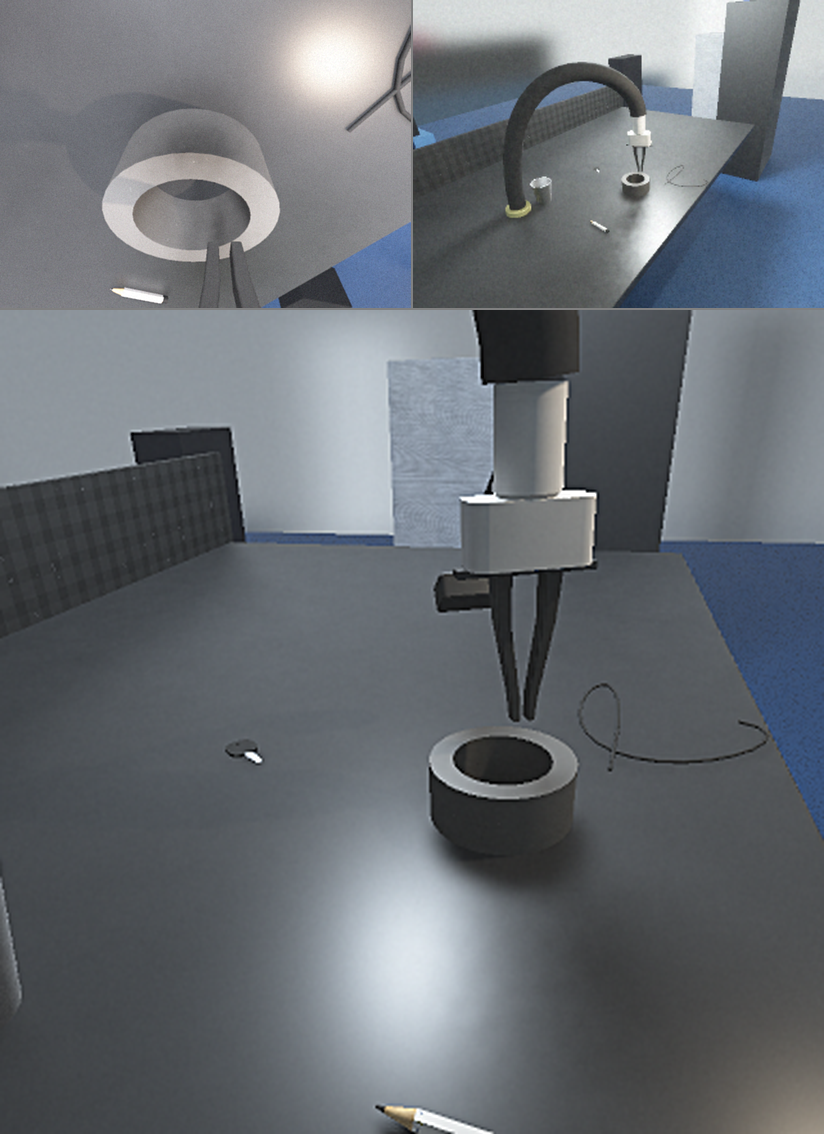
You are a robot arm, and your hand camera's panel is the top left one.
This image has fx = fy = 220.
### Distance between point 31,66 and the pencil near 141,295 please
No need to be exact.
~0.33 metres

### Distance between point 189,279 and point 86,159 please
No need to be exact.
~0.23 metres

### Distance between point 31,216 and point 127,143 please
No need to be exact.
~0.14 metres

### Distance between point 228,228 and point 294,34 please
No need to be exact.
~0.13 metres

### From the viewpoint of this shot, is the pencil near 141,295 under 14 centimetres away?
no

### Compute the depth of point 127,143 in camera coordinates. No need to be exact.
Maybe 0.16 metres.

